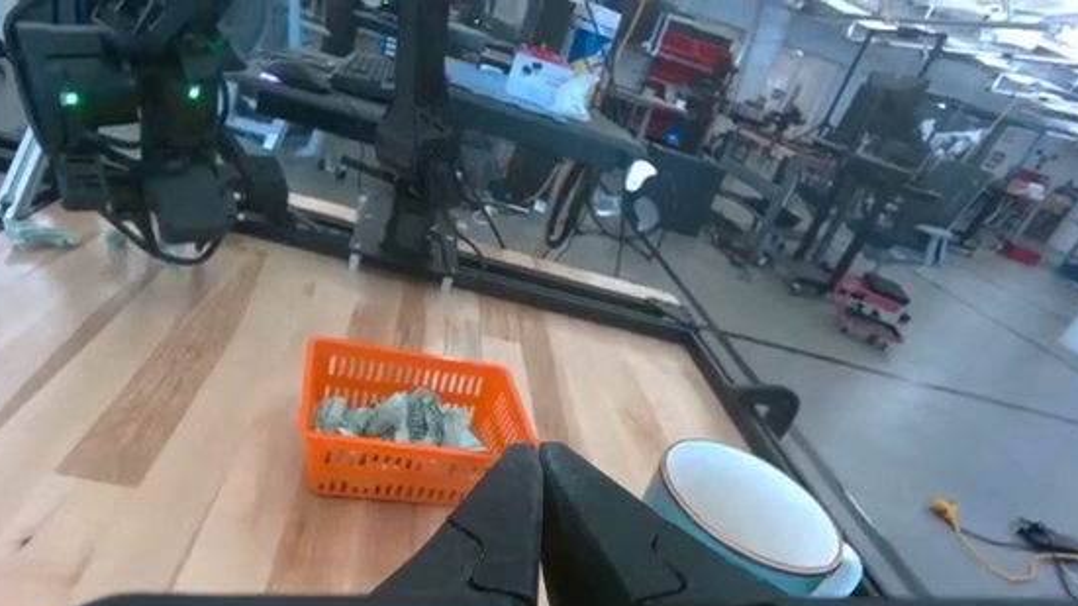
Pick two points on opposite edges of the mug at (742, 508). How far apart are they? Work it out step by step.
Actual size ≈ 12.7 cm
Edges: (663, 459), (859, 581)
Size in pixels = √((859 - 663)² + (581 - 459)²) = 231 px
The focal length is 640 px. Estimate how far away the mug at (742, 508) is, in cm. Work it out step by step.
Distance from the camera = focal length · actual size / size in pixels = 640 · 12.7 / 231 = 35.2 cm
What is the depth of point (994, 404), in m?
3.610
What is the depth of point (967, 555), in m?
2.195
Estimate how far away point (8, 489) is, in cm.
34.0
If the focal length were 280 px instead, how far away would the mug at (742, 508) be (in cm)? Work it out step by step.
Distance from the camera = focal length · actual size / size in pixels = 280 · 12.7 / 231 = 15.4 cm
